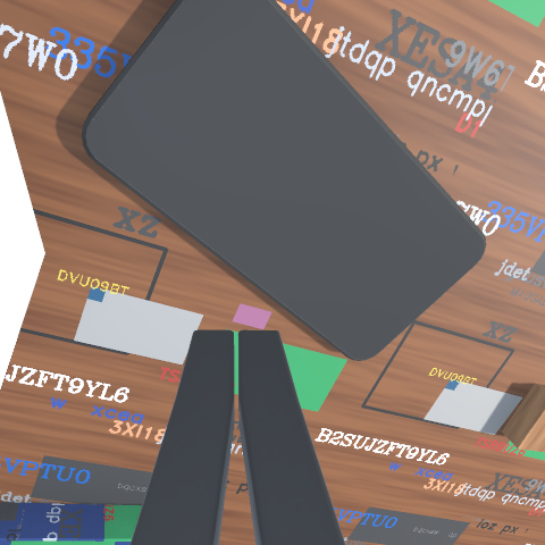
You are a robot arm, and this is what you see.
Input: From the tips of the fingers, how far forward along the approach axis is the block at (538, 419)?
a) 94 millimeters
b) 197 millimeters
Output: a
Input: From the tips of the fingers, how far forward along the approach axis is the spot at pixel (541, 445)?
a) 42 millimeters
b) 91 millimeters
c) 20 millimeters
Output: b
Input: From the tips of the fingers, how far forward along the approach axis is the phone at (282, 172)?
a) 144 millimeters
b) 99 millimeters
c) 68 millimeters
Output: b
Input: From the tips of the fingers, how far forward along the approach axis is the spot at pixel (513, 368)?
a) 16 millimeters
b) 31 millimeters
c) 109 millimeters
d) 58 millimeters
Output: c
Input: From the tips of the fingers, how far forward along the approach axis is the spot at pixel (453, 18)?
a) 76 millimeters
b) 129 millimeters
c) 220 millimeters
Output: b
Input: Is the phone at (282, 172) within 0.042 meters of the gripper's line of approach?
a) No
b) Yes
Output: b
